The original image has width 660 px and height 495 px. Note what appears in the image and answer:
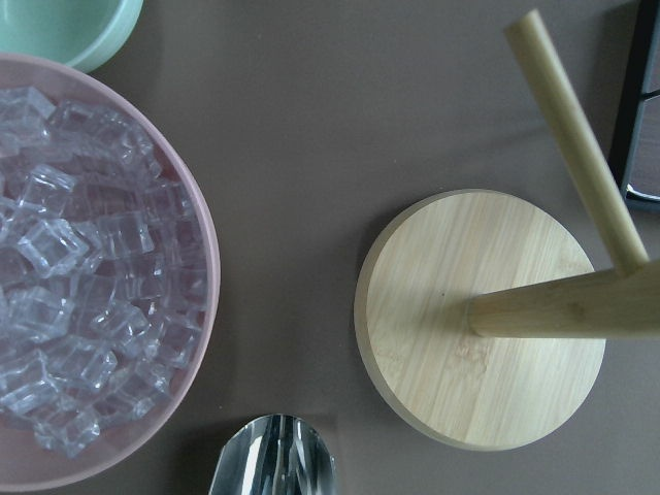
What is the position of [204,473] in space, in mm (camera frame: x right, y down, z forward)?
(-85, 152, 318)

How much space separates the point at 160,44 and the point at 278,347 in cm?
20.7

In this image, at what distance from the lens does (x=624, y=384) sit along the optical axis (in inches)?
12.16

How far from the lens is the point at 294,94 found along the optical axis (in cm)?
30.0

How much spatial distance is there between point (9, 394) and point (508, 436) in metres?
0.278

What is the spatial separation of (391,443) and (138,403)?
0.164 m

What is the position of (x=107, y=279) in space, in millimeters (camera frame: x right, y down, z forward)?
(-123, 19, 263)

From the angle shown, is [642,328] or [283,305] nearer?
[642,328]

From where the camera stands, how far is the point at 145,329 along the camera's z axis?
25.3 centimetres

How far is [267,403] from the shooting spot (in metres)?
0.314

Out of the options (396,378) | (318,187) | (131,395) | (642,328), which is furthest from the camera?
(318,187)

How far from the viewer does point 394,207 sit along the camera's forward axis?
1.001 feet

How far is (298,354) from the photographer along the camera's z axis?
0.312m

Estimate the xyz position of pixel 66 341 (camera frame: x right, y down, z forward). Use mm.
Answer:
(-141, 51, 253)

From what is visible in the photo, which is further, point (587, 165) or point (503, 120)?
point (503, 120)

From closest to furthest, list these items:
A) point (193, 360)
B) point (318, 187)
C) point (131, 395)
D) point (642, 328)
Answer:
point (642, 328)
point (193, 360)
point (131, 395)
point (318, 187)

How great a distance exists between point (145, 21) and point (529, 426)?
0.344m

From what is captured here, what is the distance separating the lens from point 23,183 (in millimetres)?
264

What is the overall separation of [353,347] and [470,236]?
103mm

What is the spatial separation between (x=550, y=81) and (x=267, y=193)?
195 mm

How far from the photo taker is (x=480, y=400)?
0.286 m

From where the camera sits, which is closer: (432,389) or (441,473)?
(432,389)

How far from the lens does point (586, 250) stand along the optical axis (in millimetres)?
305
